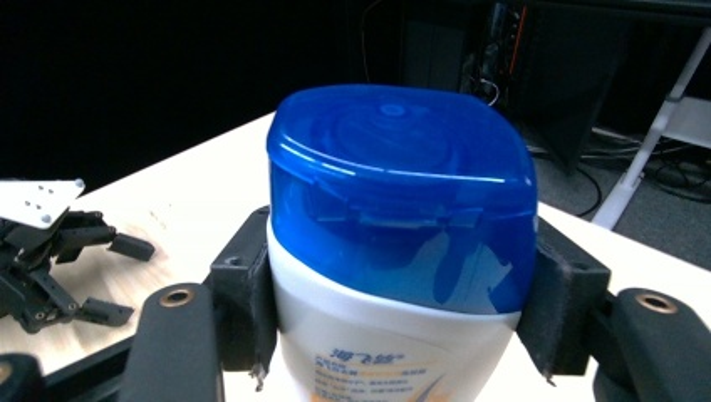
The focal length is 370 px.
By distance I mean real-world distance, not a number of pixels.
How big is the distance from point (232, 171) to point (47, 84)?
0.565m

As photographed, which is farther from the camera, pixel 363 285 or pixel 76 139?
pixel 76 139

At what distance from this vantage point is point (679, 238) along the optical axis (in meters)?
1.218

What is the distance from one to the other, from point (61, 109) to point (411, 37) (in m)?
1.049

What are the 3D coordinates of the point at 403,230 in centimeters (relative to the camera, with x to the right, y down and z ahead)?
(0.8, 0.5, 5.9)

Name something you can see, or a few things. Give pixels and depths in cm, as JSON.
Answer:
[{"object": "blue cap", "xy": [403, 193], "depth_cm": 5.8}]

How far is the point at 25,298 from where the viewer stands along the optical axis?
286mm

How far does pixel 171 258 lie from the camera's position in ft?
1.330

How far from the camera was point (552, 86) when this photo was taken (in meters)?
1.395

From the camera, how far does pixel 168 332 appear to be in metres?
0.057

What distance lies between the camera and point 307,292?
0.223 feet

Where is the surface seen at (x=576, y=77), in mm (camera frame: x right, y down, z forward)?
(759, -422, 1243)

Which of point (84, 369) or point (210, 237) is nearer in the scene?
point (84, 369)

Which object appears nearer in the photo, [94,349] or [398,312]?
[398,312]

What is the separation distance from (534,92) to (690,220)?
72.3 centimetres

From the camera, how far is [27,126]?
77.0 cm

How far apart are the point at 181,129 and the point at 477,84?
45.39 inches

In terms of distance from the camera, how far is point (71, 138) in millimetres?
830
